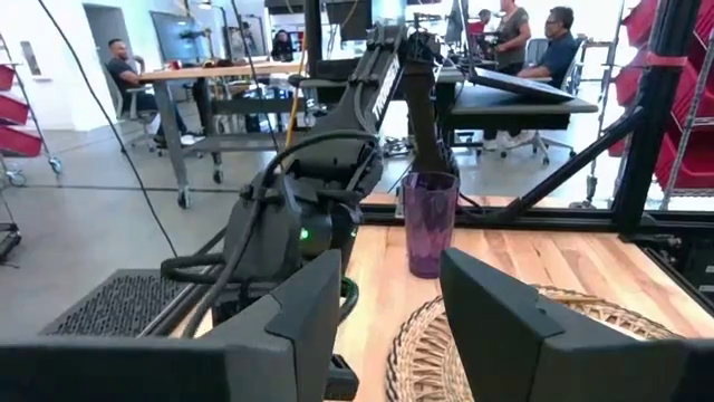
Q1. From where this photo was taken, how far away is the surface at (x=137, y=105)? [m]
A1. 4.621 metres.

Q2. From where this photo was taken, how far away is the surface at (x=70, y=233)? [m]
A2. 2.547 metres.

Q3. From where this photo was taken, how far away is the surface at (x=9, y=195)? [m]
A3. 3.312 metres.

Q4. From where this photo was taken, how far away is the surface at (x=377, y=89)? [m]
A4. 0.378 metres.

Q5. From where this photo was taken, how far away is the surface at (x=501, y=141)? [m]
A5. 3.765 metres.

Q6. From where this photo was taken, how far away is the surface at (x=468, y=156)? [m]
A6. 3.704 metres.

